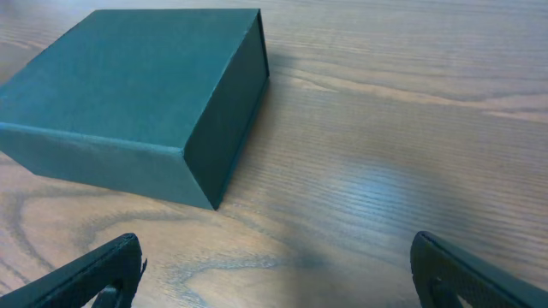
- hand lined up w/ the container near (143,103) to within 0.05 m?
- no
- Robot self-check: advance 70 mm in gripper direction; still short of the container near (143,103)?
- yes
